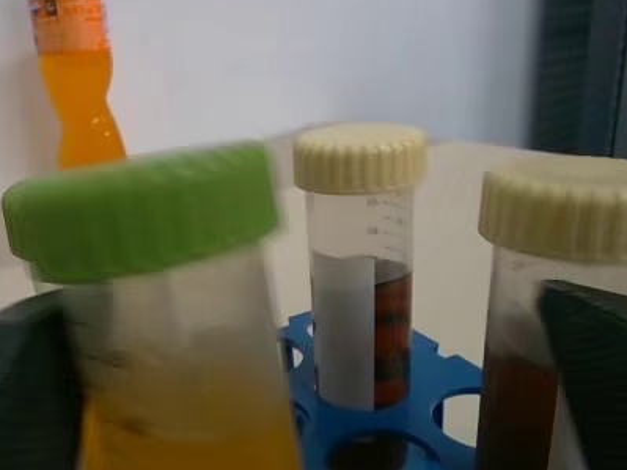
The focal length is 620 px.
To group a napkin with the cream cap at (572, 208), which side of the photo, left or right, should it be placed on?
Right.
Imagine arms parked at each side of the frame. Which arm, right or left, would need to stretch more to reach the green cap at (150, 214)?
Right.
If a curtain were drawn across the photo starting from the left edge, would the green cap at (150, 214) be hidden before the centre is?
Yes.
